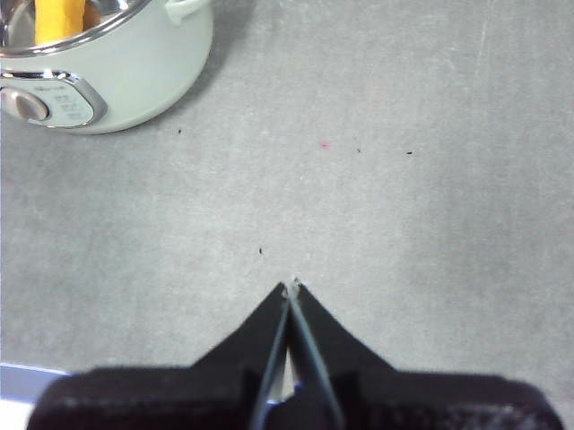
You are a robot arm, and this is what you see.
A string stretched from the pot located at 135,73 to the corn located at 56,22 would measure 97 millimetres.
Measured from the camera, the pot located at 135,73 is 366 millimetres away.
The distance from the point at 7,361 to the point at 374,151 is 403 millimetres.
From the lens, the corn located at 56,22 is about 381 millimetres away.
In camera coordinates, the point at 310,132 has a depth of 436 millimetres.
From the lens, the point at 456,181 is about 408 millimetres away.
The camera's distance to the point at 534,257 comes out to 378 millimetres.
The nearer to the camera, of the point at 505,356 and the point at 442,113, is the point at 505,356.
